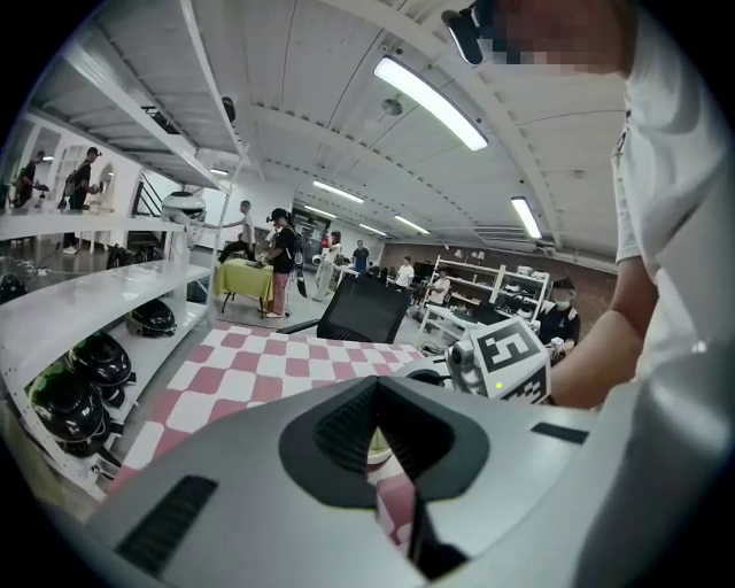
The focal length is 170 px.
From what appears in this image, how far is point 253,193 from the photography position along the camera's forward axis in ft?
13.364

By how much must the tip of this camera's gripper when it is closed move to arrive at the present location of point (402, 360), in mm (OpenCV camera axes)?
(122, 216, 557)

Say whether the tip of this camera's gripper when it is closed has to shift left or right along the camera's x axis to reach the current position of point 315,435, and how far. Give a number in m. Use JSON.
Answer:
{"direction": "left", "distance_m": 0.030}

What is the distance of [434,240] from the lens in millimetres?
4956

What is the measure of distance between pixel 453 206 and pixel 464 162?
142.0cm

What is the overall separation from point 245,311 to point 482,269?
474.3cm

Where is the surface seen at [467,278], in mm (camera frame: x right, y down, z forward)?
(2510, -381, 4114)

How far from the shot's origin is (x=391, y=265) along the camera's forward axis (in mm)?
4958

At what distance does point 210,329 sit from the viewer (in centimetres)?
150.2

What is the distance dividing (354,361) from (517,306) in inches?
153.77

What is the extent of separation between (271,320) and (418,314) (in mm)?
3627

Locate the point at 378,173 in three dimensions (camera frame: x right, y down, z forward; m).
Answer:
(0.162, -2.342, 3.013)

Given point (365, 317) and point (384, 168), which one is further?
point (384, 168)

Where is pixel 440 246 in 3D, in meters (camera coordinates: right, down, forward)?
(2.077, -1.392, 4.844)

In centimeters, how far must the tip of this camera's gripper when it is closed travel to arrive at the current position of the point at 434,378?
11.5

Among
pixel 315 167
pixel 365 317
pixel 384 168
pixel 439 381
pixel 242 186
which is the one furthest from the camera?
pixel 242 186

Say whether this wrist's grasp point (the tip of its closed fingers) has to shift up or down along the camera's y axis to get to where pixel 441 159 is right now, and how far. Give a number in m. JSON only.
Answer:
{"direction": "up", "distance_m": 2.037}

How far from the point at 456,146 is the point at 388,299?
7.457 ft

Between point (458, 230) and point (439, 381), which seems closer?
point (439, 381)

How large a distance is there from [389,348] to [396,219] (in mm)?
4731

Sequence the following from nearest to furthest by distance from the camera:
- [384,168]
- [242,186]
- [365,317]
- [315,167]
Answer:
[365,317] < [384,168] < [315,167] < [242,186]

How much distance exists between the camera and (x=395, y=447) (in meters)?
0.081

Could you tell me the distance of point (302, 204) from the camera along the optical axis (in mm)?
4584

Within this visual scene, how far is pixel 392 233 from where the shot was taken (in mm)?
4929

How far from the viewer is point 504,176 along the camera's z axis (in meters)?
1.819

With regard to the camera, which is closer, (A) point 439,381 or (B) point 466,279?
(A) point 439,381

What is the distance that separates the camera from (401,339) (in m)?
2.977
